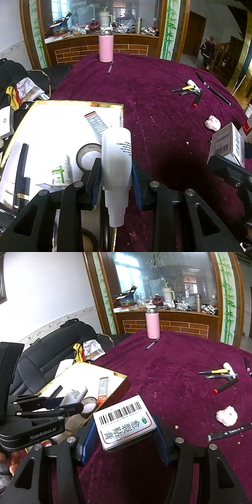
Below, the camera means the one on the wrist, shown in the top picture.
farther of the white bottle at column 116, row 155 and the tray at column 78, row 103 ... tray
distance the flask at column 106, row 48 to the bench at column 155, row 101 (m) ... 0.35
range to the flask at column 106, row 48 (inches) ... 18
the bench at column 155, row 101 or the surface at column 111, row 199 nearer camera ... surface at column 111, row 199
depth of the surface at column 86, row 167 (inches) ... 8
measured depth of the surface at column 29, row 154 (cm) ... 19
